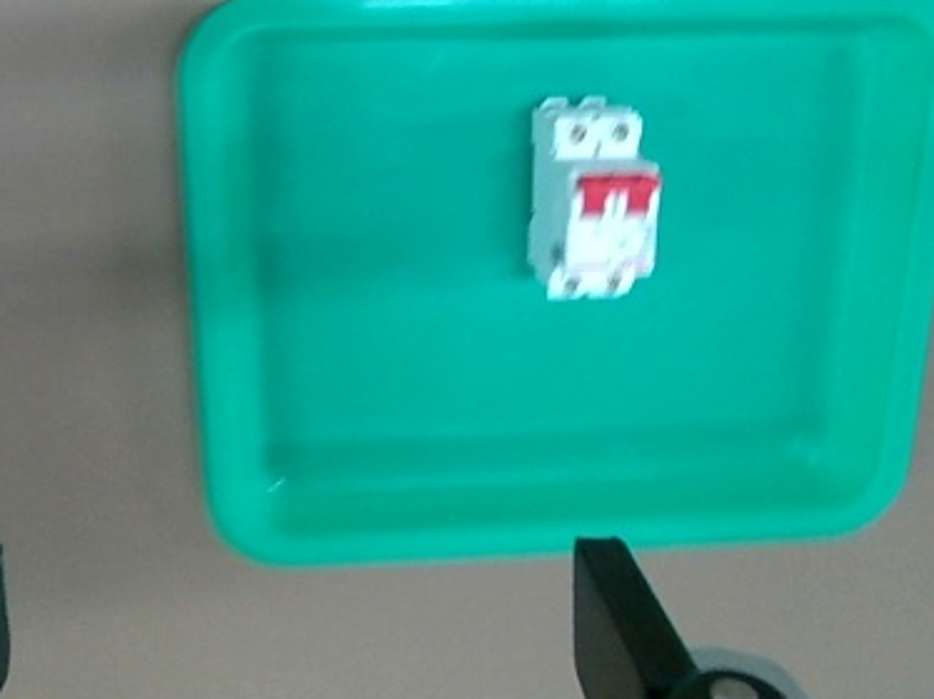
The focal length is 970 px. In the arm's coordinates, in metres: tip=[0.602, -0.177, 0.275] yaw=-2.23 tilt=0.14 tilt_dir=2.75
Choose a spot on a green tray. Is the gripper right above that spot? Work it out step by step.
Green tray: pixel (295, 428)
Going straight down, the gripper lands at: (298, 184)
Error right in the image ≈ -0.005 m
Error up in the image ≈ -0.122 m
Image right, in the arm's axes = (cos(yaw), sin(yaw)) = (cos(-2.23), sin(-2.23)) = (-0.612, -0.790)
Image up, in the arm's axes = (-sin(yaw), cos(yaw)) = (0.790, -0.612)
Move = error right * image right + error up * image up = -0.005 * (-0.612, -0.790) + (-0.122) * (0.790, -0.612) = (-0.093, 0.079) m
New position = tip + move = (0.602, -0.177) + (-0.093, 0.079) = (0.509, -0.098) m
Length of the move = sqrt((-0.093)^2 + 0.079^2) = 0.122 m
Lined up (within 0.02 m)? 0.122 >= 0.02, so no
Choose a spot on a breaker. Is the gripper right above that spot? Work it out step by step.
Breaker: pixel (590, 198)
Going straight down, the gripper lands at: (298, 184)
Error right in the image ≈ 0.114 m
Error up in the image ≈ 0.007 m
Image right, in the arm's axes = (cos(yaw), sin(yaw)) = (cos(-2.23), sin(-2.23)) = (-0.612, -0.790)
Image up, in the arm's axes = (-sin(yaw), cos(yaw)) = (0.790, -0.612)
Move = error right * image right + error up * image up = 0.114 * (-0.612, -0.790) + 0.007 * (0.790, -0.612) = (-0.064, -0.094) m
New position = tip + move = (0.602, -0.177) + (-0.064, -0.094) = (0.538, -0.271) m
Length of the move = sqrt((-0.064)^2 + (-0.094)^2) = 0.114 m
Lined up (within 0.02 m)? 0.114 >= 0.02, so no
